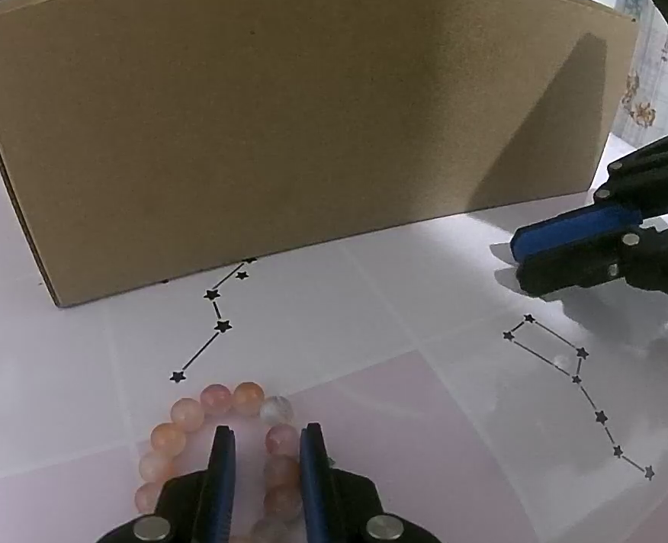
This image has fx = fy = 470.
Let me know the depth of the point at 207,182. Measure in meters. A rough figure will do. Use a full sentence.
The range from the camera to the point at 207,182 is 0.15 meters.

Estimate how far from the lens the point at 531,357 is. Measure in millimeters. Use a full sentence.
The z-distance from the camera to the point at 531,357 is 159 millimeters.

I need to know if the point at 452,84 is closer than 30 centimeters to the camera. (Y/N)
Y.

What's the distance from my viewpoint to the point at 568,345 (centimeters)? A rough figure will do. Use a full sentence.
Measured from the camera, the point at 568,345 is 17 centimeters away.

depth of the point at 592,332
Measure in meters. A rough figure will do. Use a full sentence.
Seen from the camera, the point at 592,332 lies at a depth of 0.17 meters.

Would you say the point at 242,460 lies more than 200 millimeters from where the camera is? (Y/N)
N.

